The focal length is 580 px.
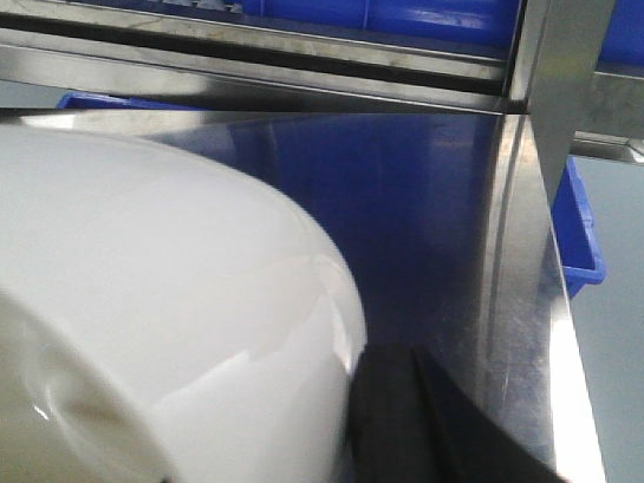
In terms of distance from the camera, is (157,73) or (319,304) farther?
(157,73)

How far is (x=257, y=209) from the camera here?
0.343 feet

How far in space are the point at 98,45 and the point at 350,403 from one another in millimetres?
524

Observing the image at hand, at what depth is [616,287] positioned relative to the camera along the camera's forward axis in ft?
4.23

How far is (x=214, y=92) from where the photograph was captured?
21.43 inches

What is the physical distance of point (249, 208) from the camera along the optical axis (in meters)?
0.10

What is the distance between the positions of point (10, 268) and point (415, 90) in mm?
514

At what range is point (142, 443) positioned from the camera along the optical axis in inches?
5.99

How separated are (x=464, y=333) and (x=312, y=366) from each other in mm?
291

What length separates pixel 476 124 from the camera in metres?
0.52

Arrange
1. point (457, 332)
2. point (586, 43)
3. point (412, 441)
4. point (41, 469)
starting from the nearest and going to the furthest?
point (412, 441), point (41, 469), point (457, 332), point (586, 43)

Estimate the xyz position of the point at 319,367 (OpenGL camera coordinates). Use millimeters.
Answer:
(0, -20, -92)

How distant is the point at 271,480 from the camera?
80mm

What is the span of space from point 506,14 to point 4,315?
518 mm

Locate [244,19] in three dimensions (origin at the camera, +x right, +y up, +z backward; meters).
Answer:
(-0.073, 0.209, -0.548)

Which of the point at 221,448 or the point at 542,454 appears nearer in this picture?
the point at 221,448

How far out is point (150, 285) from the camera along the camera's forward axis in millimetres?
76

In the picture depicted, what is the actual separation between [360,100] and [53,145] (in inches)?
18.71

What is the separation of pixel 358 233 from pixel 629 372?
3.085ft

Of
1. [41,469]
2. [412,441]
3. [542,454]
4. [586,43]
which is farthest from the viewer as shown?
[586,43]

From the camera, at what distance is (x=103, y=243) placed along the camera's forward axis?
0.08m

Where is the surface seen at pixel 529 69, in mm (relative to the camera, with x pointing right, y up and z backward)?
(179, 149, -501)

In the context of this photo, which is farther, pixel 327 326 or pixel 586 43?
pixel 586 43
